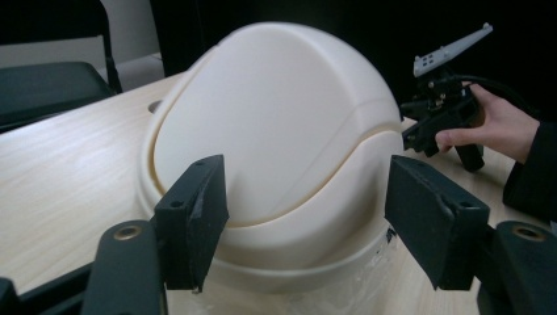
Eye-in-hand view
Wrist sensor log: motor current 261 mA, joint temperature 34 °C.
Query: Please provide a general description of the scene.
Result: A rounded container with a swing-style lid stands on a light wood-patterned table, between the two dark jaws of a gripper. On the right, a person's hand holds a black device with a grey perforated piece attached. A dark chair is partly visible in the upper left.
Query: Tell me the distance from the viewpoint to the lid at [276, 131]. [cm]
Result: Depth: 12.0 centimeters.
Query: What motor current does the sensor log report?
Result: 261 mA.
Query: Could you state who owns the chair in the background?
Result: The photo does not show who owns the chair, so I cannot tell.
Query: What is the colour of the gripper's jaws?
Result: Black or very dark grey.
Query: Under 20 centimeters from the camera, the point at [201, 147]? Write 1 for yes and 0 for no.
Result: 1
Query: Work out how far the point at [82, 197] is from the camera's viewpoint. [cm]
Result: About 29.4 centimeters.
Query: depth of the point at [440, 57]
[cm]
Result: Its depth is about 32.6 centimeters.
